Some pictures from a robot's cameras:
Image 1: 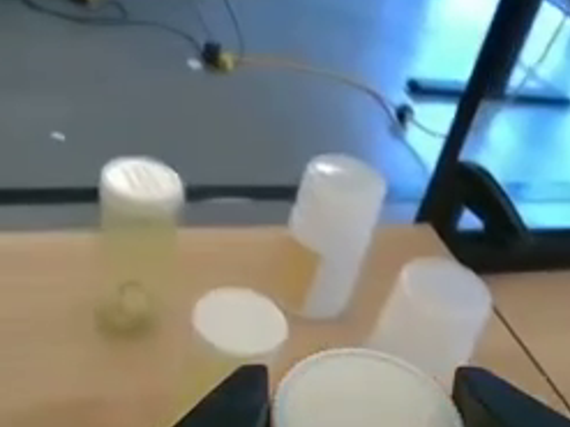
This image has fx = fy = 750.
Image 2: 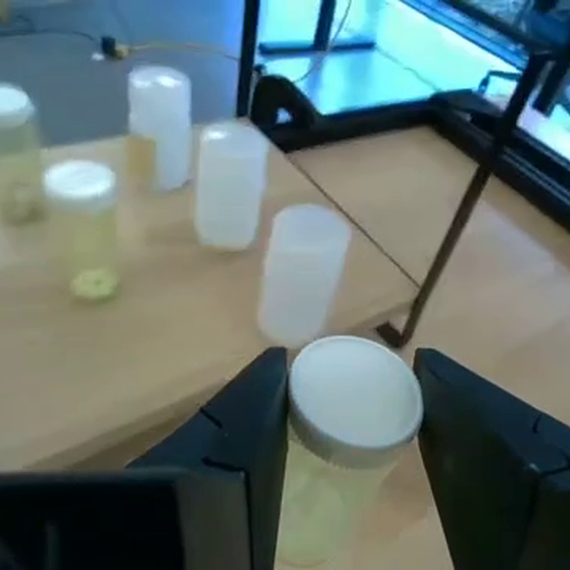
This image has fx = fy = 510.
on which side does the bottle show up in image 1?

left

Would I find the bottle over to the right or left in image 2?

left

